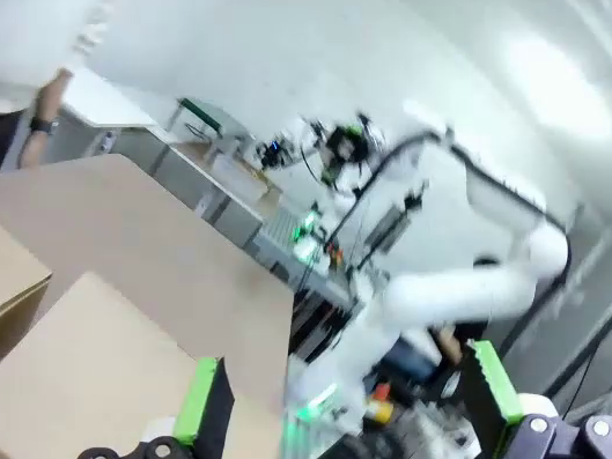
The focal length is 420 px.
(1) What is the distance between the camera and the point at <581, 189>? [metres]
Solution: Close to 3.176 metres.
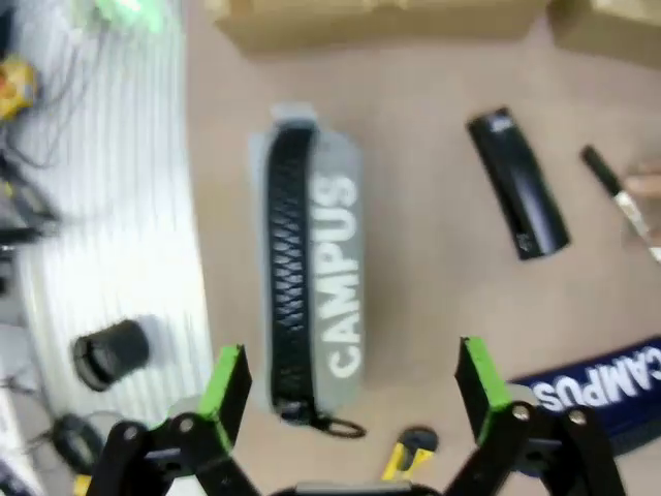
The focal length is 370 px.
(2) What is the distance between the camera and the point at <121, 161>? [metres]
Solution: Close to 0.482 metres.
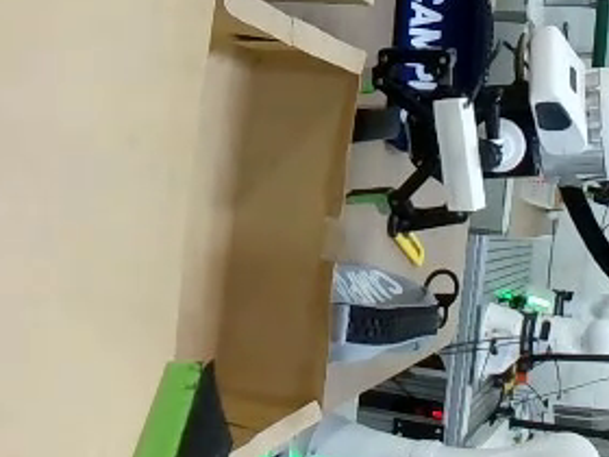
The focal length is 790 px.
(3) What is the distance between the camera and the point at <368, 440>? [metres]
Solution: Close to 1.054 metres.
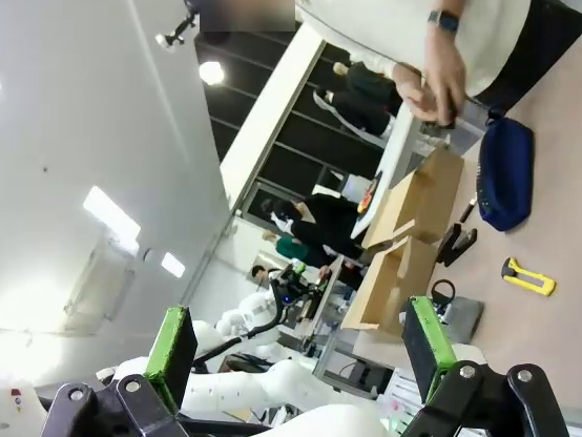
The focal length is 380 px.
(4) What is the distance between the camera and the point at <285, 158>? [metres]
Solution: Close to 4.666 metres.
